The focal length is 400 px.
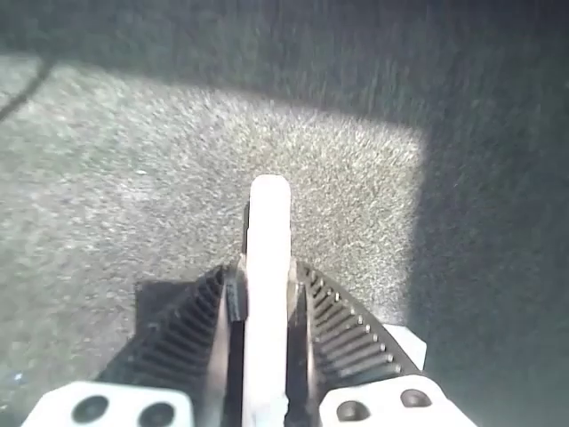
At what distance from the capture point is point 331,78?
0.475ft

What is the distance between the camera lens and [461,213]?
15.7cm

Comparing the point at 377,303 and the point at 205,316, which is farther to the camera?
the point at 377,303

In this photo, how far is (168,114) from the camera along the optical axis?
0.14 metres

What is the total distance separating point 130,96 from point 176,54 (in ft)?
0.07

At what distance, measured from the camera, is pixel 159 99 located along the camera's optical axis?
136 millimetres

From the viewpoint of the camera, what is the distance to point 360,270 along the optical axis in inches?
5.98

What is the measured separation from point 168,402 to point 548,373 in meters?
0.16

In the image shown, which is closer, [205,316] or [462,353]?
[205,316]

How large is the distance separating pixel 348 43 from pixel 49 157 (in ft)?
0.36

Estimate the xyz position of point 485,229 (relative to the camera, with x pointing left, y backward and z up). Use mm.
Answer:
(-75, -159, -6)

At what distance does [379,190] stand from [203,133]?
0.07m

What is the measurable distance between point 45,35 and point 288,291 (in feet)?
0.37

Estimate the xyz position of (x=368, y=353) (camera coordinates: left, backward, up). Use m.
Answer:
(-0.017, -0.092, -0.032)

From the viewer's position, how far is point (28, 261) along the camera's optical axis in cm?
13.3

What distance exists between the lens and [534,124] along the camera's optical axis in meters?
0.16

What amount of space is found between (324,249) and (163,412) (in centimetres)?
8.7

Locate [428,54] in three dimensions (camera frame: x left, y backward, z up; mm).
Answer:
(-50, -151, 60)

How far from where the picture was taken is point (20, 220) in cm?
13.2

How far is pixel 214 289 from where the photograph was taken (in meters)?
0.12
